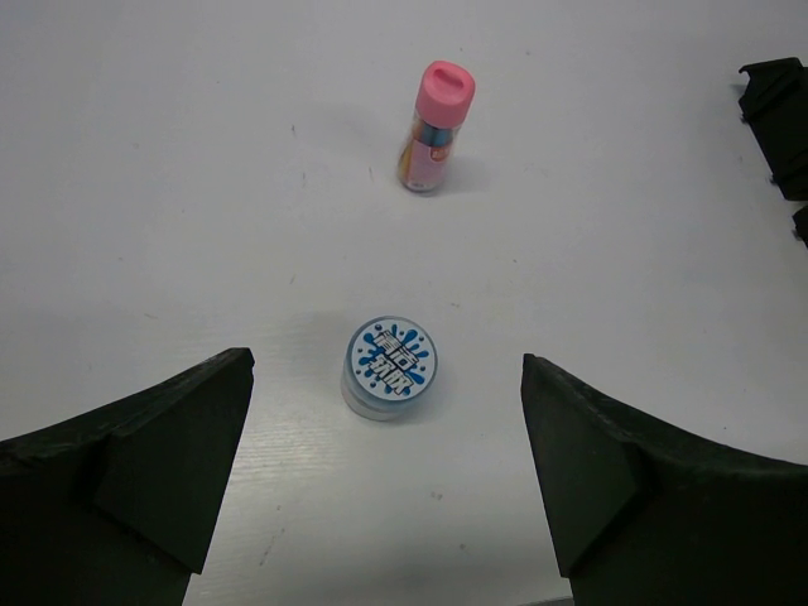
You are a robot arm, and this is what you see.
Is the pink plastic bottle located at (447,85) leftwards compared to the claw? Nope
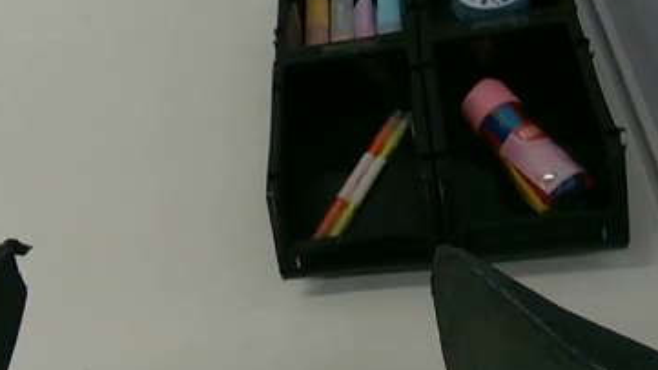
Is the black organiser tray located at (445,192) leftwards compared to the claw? Nope
